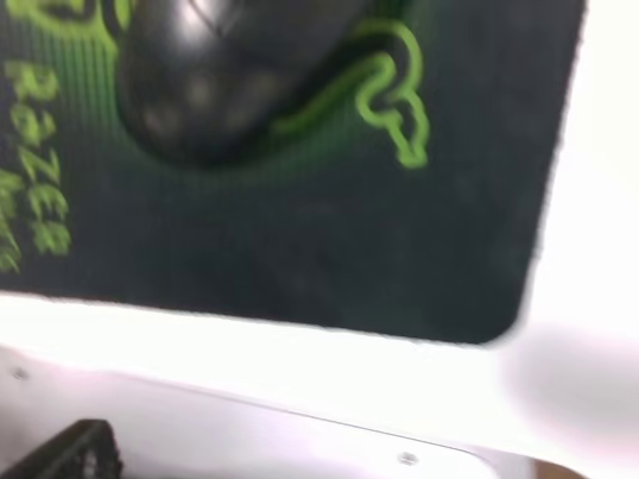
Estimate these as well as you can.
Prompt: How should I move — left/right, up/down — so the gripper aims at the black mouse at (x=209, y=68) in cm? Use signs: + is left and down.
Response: 5, -5

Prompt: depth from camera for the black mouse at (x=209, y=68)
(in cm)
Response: 22

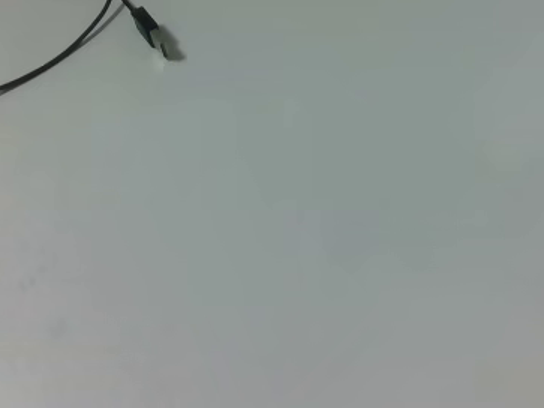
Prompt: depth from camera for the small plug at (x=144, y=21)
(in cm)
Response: 49

